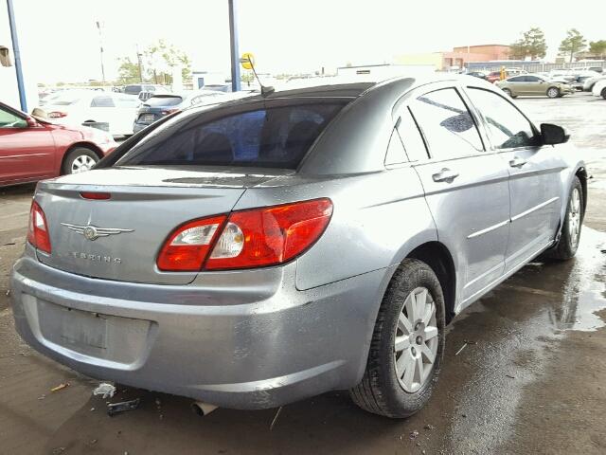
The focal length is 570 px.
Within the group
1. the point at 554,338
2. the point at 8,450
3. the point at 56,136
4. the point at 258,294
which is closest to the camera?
the point at 258,294

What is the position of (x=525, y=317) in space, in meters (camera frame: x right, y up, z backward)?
(1.50, -0.60, -3.85)

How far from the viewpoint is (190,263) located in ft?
6.91

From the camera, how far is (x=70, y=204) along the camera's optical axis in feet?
7.92

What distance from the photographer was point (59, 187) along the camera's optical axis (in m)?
2.52

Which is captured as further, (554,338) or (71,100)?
(71,100)

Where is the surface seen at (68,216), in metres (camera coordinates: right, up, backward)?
(-0.98, 0.05, -2.40)

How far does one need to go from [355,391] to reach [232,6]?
10558 mm

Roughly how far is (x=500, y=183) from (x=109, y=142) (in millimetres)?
7791

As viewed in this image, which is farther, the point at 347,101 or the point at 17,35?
the point at 17,35

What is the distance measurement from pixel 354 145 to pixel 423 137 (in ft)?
1.80

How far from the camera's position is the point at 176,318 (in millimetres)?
2049

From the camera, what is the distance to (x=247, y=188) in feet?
7.05

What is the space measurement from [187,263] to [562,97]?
38764mm

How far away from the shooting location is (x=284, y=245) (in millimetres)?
2076

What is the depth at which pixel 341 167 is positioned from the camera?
2.39 metres

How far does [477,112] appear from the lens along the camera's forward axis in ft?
11.4

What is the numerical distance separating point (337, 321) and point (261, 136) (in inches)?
42.7

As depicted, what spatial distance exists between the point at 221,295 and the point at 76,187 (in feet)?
2.90

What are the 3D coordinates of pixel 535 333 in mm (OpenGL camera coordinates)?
(1457, -662, -3596)

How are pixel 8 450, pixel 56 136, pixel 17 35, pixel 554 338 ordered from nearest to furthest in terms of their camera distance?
pixel 8 450, pixel 554 338, pixel 56 136, pixel 17 35

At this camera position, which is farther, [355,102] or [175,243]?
[355,102]

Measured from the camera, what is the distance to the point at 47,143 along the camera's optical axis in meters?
8.70
